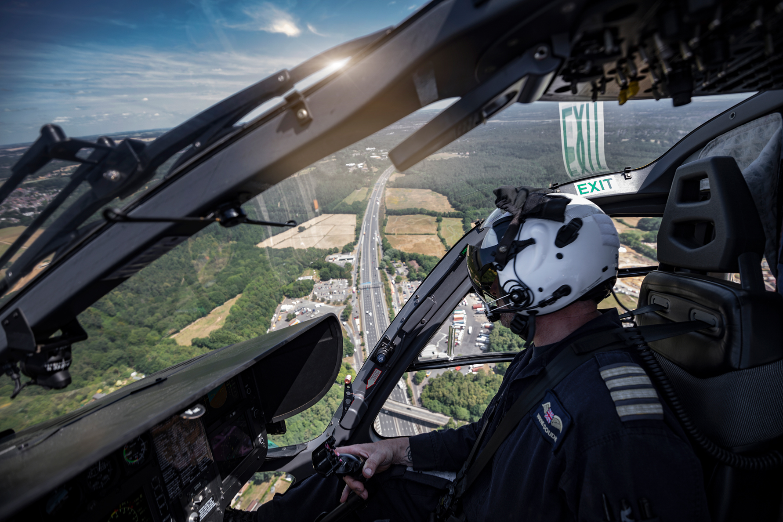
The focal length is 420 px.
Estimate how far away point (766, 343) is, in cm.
78.1
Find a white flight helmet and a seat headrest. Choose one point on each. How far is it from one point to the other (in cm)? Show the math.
White flight helmet: pixel (545, 260), depth ~ 89.3 cm
Seat headrest: pixel (709, 218), depth ~ 92.4 cm
Offset across the image ~ 38.3 cm
Depth offset = 92.4 - 89.3 = 3.1 cm
Total distance = sqrt(offset across the image**2 + depth offset**2) = sqrt(38.3**2 + 3.1**2) = 38.4 cm
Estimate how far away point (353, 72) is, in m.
0.571
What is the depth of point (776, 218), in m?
1.058
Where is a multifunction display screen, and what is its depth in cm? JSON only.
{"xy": [182, 453], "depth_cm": 99.3}
